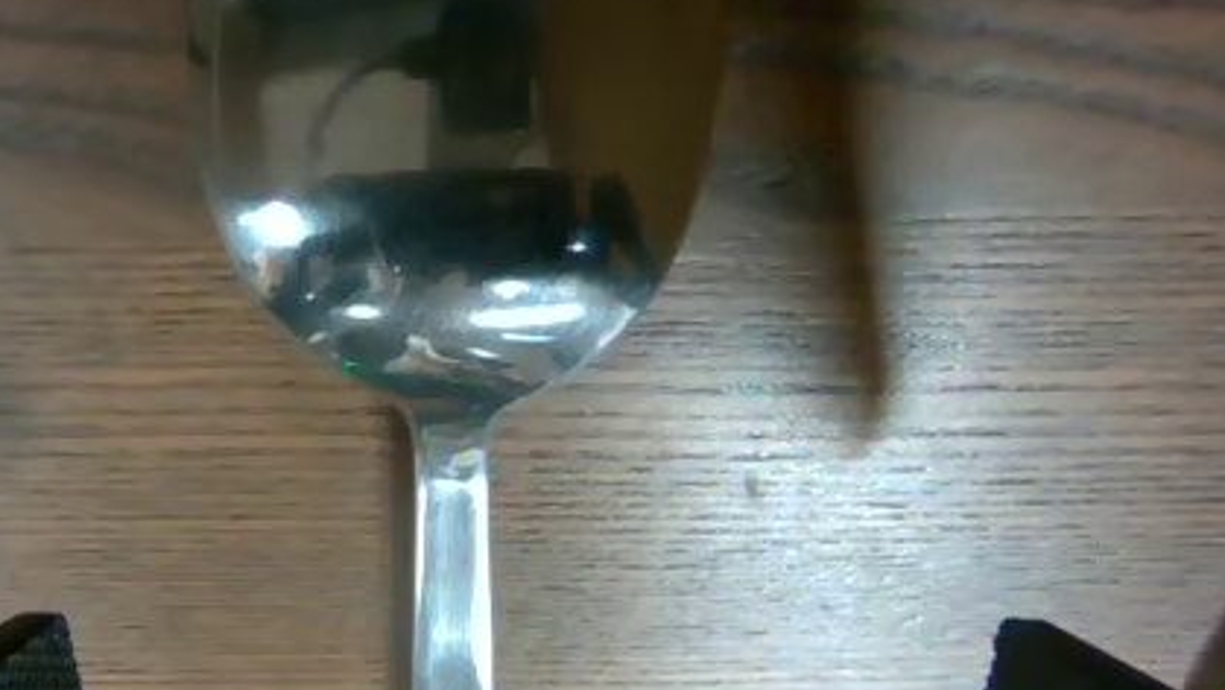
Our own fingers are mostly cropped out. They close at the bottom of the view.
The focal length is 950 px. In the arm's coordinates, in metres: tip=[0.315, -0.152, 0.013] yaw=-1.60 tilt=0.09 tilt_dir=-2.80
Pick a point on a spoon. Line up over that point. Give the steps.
Spoon: at (457, 118)
Where the gripper would land: (514, 509)
Error right in the picture ≈ -0.005 m
Error up in the picture ≈ 0.054 m
Picture right, in the arm's axes = (cos(yaw), sin(yaw)) = (cos(-1.60), sin(-1.60)) = (-0.029, -1.000)
Picture up, in the arm's axes = (-sin(yaw), cos(yaw)) = (1.000, -0.029)
Move = error right · picture right + error up · picture up = -0.005 · (-0.029, -1.000) + 0.054 · (1.000, -0.029) = (0.054, 0.003) m
Goal = tip + move = (0.315, -0.152) + (0.054, 0.003) = (0.369, -0.149) m
Distance to move = √(0.054² + 0.003²) = 0.054 m
Already lined up (within 0.02 m)? 0.054 ≥ 0.02, so no
